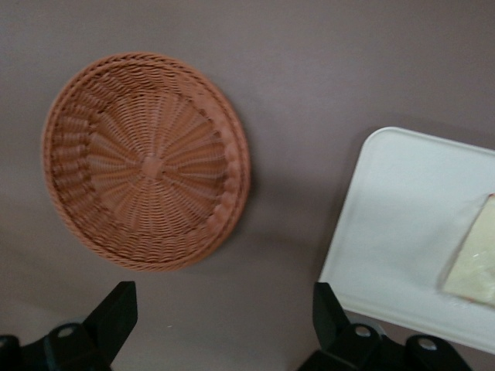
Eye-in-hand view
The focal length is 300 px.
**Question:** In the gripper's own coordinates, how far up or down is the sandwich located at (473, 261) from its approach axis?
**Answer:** Down by 0.085 metres

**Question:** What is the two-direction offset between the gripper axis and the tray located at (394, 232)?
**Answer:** Right by 0.214 metres, down by 0.048 metres

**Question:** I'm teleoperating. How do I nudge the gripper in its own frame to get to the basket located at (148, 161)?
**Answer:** Left by 0.134 metres, up by 0.046 metres, forward by 0.285 metres

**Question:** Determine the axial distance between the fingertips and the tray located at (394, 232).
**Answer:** 0.244 metres

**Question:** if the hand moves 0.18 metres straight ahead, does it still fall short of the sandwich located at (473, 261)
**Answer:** Yes

